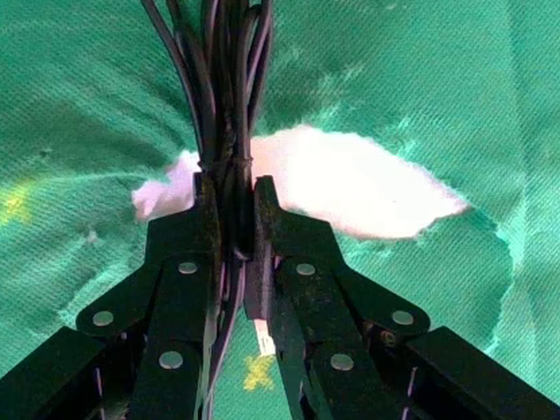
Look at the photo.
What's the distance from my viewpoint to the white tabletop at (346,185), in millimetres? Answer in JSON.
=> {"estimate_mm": 177}
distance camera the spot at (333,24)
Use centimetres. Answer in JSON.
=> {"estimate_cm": 16.7}
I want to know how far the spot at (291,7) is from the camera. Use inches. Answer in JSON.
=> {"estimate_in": 6.4}
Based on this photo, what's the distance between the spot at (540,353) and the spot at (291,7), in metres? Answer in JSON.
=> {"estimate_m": 0.138}
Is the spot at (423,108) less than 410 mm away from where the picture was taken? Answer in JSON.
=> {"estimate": true}
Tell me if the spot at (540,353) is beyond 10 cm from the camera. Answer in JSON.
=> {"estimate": true}
